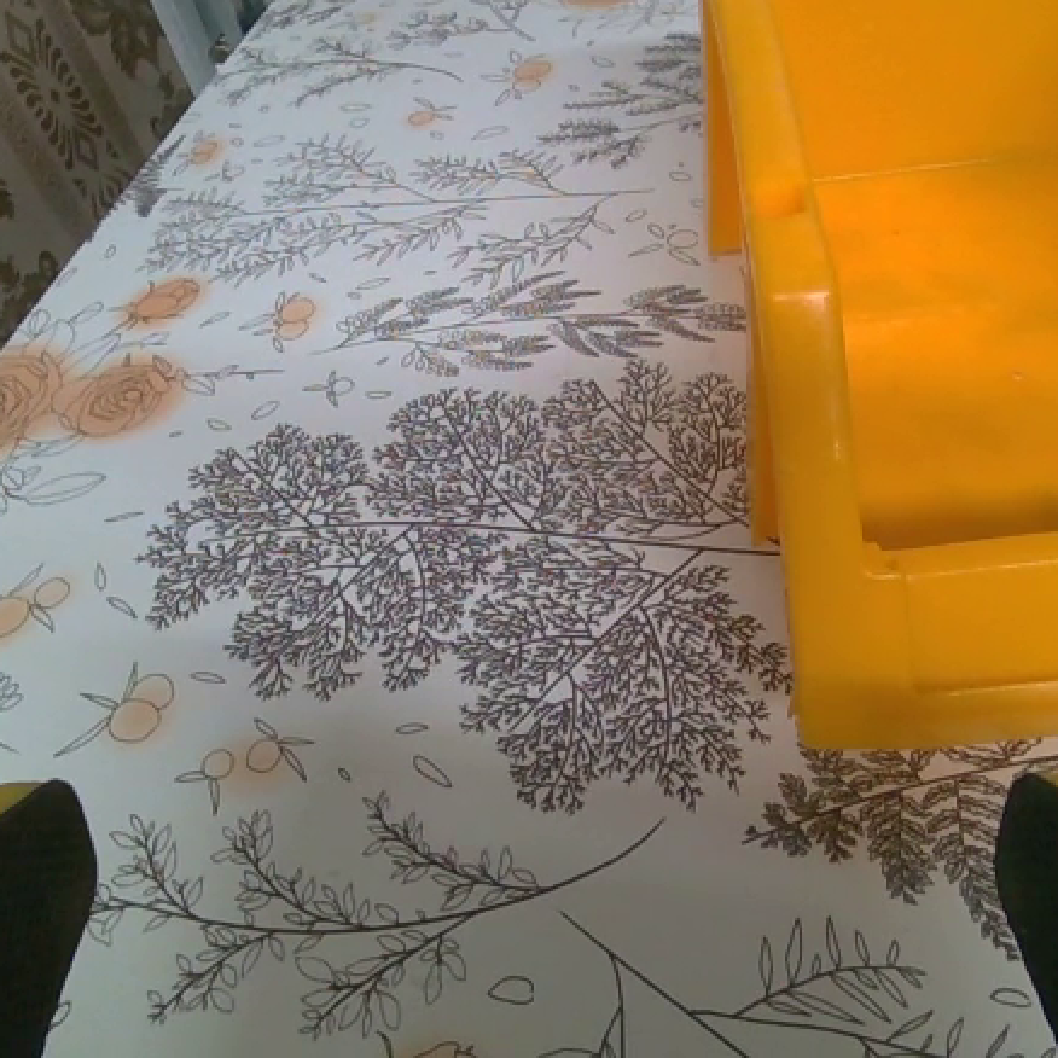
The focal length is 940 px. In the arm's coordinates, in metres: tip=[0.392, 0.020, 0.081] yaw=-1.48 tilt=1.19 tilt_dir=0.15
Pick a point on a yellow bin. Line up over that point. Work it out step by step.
Yellow bin: pixel (1001, 114)
Where the gripper would land: (606, 993)
Offset right in the image: about 0.116 m
Offset up in the image: about 0.191 m
Image right, in the arm's axes = (cos(yaw), sin(yaw)) = (cos(-1.48), sin(-1.48)) = (0.091, -0.996)
Image up, in the arm's axes = (-sin(yaw), cos(yaw)) = (0.996, 0.091)
Move = offset right * image right + offset up * image up = 0.116 * (0.091, -0.996) + 0.191 * (0.996, 0.091) = (0.201, -0.098) m
New position = tip + move = (0.392, 0.020) + (0.201, -0.098) = (0.593, -0.078) m
Length of the move = sqrt(0.201^2 + (-0.098)^2) = 0.224 m
Already lined up (within 0.02 m)? 0.224 >= 0.02, so no
